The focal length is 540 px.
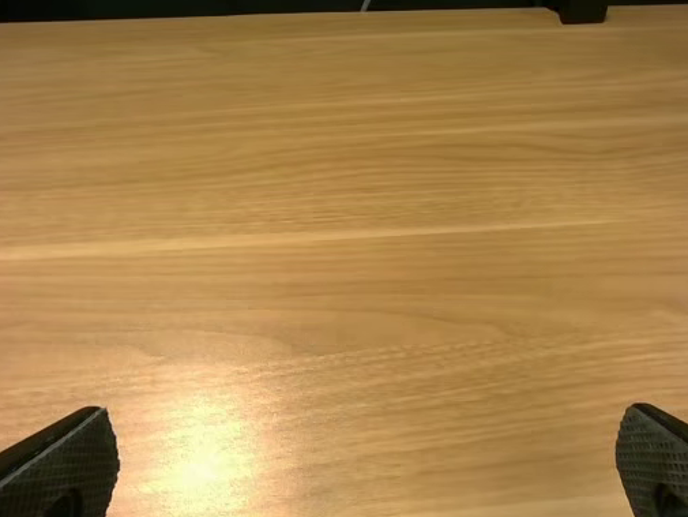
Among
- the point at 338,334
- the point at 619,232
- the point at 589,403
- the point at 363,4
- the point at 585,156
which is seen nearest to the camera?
the point at 589,403

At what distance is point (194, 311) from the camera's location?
0.892 feet

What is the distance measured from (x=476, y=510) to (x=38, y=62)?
0.513m

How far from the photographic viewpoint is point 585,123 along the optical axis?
396 millimetres

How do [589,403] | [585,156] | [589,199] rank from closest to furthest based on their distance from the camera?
[589,403], [589,199], [585,156]

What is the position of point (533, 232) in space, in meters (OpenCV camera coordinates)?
(0.111, -0.015, 0.309)

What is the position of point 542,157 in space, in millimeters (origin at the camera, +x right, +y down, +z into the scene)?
(138, -70, 364)

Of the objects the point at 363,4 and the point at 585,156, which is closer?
the point at 585,156

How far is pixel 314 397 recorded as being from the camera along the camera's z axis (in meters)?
0.235

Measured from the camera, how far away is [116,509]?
0.203 meters

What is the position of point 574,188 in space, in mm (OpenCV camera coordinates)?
(149, -45, 339)

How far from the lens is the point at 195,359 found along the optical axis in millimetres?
251

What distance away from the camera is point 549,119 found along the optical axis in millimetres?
400

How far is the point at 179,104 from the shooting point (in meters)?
0.425

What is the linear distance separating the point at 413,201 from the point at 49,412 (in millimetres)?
223

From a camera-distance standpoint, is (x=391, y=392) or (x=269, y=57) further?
(x=269, y=57)

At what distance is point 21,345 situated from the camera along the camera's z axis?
259 millimetres

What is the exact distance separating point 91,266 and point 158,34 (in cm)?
32.1

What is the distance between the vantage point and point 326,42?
19.94 inches

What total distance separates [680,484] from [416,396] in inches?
6.79

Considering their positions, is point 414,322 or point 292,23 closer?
point 414,322

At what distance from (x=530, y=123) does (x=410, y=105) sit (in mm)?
93

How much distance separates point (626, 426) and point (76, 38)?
585 millimetres
